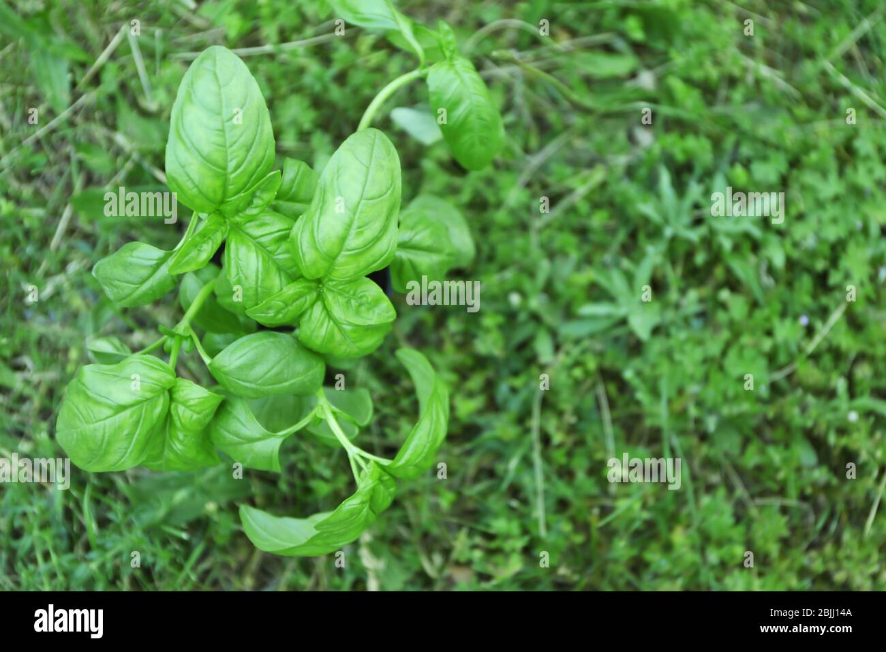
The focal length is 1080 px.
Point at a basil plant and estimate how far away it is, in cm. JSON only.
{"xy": [282, 290], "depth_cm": 42.6}
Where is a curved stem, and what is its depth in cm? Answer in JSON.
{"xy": [341, 434], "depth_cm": 45.2}
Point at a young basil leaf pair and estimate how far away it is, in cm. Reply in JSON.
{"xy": [342, 253], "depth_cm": 42.4}
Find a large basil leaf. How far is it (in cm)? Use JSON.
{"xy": [217, 132], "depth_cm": 41.3}
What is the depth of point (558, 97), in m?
0.632
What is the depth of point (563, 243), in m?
0.611
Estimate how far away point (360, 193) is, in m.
0.417
